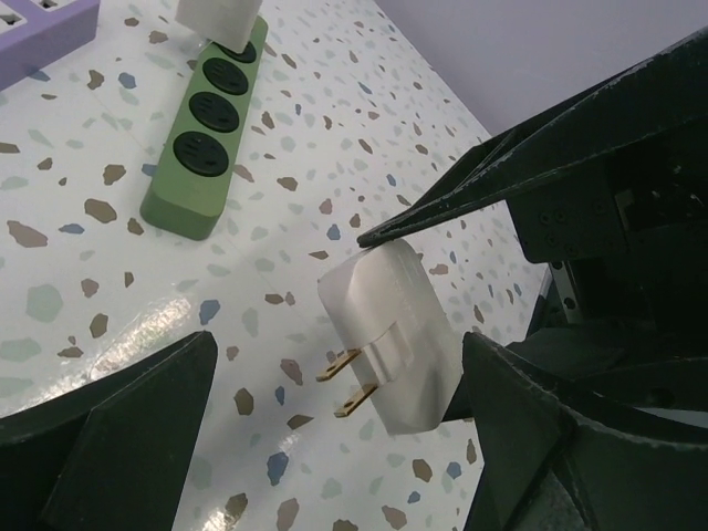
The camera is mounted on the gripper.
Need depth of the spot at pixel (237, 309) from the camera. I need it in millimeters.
282 mm

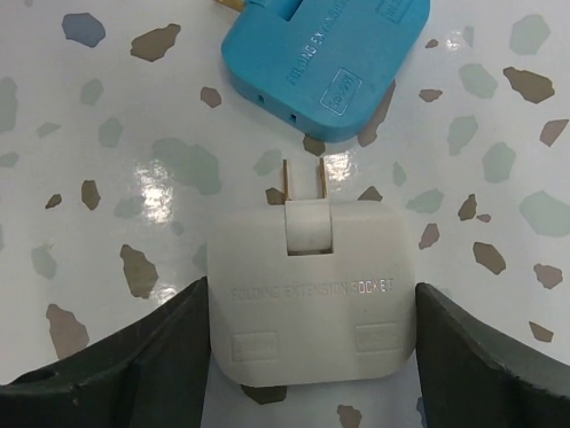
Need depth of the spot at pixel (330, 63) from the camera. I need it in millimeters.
150 mm

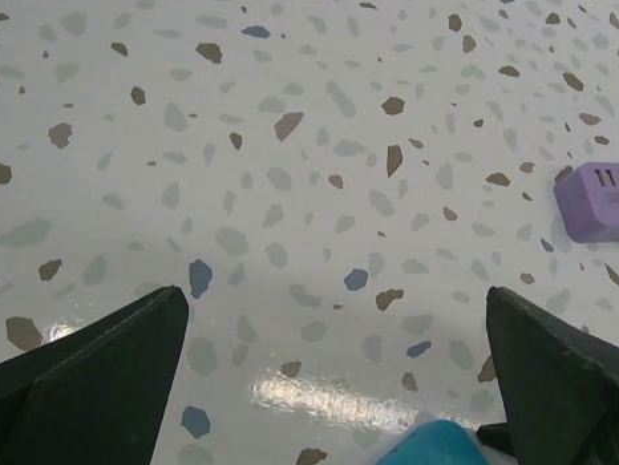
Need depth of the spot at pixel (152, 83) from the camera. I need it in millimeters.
333 mm

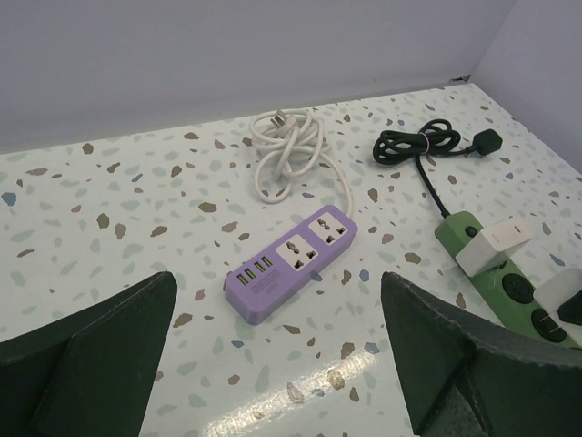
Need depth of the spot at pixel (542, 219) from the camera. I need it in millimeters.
509 mm

